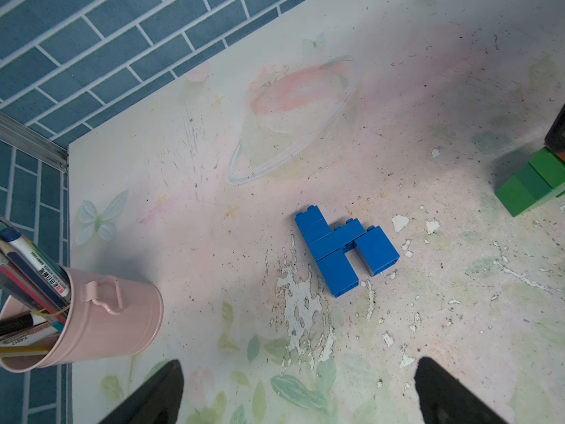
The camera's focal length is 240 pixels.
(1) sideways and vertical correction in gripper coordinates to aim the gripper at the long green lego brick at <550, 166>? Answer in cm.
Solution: In gripper coordinates, pointing the fingers straight at the long green lego brick at <550, 166> calls for a shift of 20.6 cm to the right and 4.1 cm up.
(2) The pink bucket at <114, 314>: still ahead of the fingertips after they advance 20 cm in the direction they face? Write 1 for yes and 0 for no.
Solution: 0
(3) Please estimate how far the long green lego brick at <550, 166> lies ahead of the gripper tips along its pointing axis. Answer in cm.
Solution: Looks like 13.3 cm.
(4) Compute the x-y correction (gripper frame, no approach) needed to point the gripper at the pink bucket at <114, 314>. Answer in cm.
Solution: The in-plane displacement from the gripper axis to the pink bucket at <114, 314> amounts to 19.7 cm to the left and 10.5 cm down.
